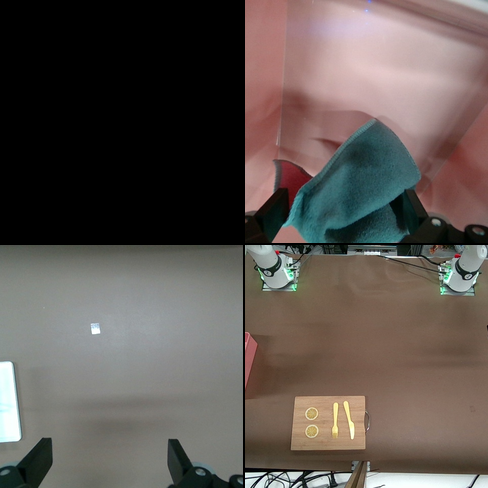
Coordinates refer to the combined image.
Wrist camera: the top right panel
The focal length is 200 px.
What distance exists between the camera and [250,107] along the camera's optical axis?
0.527 ft

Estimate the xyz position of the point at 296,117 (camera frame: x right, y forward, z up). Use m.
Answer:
(-0.083, 0.231, 0.005)

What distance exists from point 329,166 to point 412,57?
12.8 centimetres

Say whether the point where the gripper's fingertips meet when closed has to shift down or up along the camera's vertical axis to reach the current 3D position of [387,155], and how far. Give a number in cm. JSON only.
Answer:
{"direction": "up", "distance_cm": 3.0}

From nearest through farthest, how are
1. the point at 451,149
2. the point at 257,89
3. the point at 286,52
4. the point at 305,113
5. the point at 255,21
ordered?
1. the point at 255,21
2. the point at 257,89
3. the point at 286,52
4. the point at 305,113
5. the point at 451,149

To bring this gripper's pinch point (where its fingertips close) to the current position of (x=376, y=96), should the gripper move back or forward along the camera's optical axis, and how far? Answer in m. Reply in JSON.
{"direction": "forward", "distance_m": 0.050}

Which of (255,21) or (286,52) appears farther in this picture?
(286,52)

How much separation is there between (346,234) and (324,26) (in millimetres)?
175

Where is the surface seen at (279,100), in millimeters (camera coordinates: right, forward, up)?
(-97, 216, 24)

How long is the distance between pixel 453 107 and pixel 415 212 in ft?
0.455

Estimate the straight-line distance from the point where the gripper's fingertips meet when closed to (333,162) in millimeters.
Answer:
28

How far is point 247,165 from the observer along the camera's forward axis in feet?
0.606

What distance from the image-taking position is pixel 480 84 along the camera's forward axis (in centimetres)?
20.2

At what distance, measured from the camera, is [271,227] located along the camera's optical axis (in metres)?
0.118

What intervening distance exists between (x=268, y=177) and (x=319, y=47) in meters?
0.181

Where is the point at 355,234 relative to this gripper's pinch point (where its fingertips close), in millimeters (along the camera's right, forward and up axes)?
(7, -22, -22)

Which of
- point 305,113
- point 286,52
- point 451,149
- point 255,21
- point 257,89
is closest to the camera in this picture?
point 255,21

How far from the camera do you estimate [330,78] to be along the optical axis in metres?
0.203

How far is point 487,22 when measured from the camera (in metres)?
0.161

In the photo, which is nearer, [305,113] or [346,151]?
[346,151]

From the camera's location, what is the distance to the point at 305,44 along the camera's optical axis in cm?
18.5

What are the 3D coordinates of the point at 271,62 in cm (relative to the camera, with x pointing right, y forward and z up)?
(-8.5, 17.2, 5.3)

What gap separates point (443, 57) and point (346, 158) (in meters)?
0.132

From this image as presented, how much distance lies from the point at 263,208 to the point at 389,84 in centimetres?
15.4

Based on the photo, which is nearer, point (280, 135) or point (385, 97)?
point (385, 97)

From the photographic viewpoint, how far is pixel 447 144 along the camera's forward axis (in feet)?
0.803

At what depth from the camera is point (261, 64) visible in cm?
15.8
